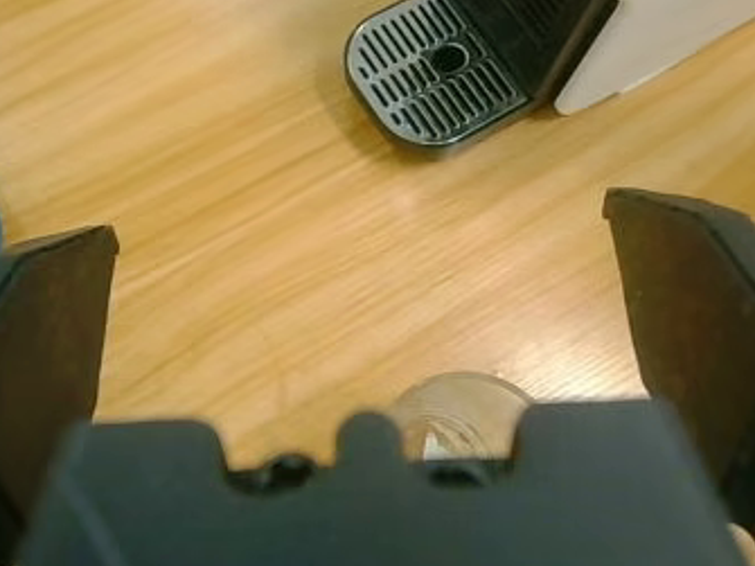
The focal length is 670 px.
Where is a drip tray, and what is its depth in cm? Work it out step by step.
Position in the image: (422, 71)
Endpoints: (379, 12), (474, 135)
Size in the image = √((474 - 379)² + (135 - 12)²) = 155 px
True size ≈ 8.3 cm
Distance from the camera = focal length × true size / size in the image = 670 × 8.3 / 155 = 35.9 cm
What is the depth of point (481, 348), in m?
0.332
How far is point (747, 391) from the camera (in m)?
0.082
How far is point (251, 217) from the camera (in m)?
0.342
